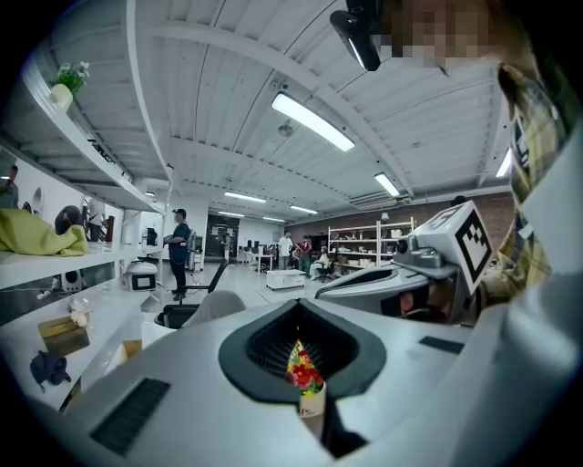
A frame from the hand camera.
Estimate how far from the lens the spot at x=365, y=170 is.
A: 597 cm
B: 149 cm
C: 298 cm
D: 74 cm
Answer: C
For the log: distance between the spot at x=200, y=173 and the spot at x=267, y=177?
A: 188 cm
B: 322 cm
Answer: A
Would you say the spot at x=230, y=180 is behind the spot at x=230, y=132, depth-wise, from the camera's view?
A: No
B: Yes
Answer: B
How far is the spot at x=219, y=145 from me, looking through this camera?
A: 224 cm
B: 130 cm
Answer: A
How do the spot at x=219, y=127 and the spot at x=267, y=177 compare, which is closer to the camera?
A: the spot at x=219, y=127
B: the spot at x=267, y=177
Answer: A
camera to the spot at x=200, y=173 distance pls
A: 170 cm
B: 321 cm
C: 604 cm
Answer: B
